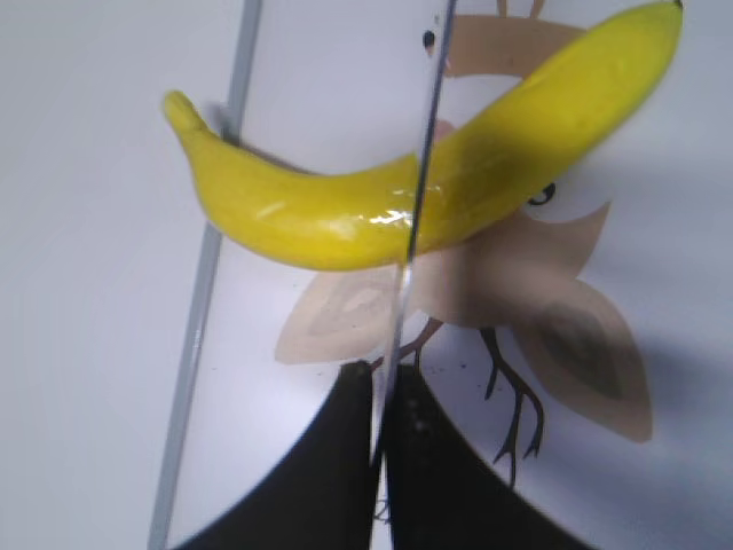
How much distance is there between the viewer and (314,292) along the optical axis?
0.730 feet

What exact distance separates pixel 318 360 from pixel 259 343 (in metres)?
0.025

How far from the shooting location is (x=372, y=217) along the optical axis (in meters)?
0.186

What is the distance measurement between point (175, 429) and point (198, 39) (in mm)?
163

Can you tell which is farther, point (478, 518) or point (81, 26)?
point (81, 26)

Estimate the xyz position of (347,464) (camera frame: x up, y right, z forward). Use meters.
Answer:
(-0.029, -0.003, 0.080)

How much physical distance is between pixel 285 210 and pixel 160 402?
0.106m

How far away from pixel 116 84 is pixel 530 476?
23.2 centimetres

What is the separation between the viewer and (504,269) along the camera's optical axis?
0.690 ft

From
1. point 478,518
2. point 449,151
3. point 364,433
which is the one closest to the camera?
point 478,518

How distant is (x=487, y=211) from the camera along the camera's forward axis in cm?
18.3

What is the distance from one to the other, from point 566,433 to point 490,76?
5.35 inches

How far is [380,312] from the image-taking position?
0.217 meters

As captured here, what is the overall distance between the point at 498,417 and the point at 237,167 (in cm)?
13.2

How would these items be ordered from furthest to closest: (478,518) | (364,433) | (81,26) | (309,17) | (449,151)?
(81,26), (309,17), (449,151), (364,433), (478,518)

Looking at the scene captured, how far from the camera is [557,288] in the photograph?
0.207 m

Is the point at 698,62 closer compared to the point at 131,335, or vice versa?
the point at 698,62

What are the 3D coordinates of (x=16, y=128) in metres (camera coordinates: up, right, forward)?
(0.058, -0.158, 0.253)

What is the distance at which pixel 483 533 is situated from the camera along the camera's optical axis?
63 millimetres

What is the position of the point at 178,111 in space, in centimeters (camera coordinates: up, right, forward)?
(5.6, -7.3, 21.7)

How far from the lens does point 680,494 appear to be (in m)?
0.198

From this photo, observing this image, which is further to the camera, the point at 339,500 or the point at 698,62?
the point at 698,62

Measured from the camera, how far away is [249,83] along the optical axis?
23.1 centimetres
